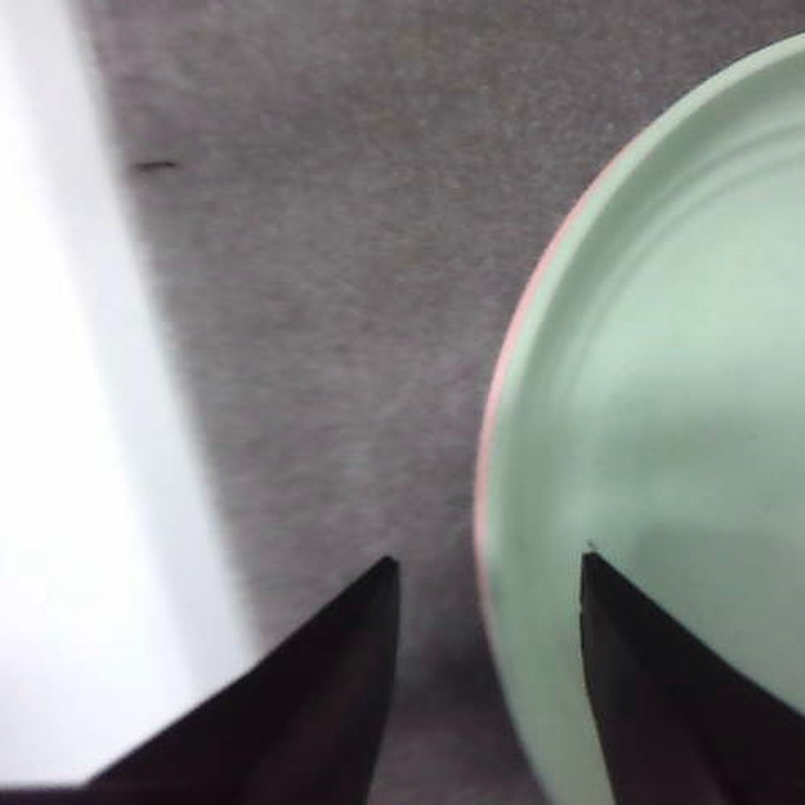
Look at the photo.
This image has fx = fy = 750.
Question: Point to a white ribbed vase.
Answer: white ribbed vase not found

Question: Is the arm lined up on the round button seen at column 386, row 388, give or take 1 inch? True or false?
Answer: not in the image

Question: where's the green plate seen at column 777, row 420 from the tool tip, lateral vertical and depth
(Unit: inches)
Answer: right by 2.6, then up by 0.2, then forward by 2.3

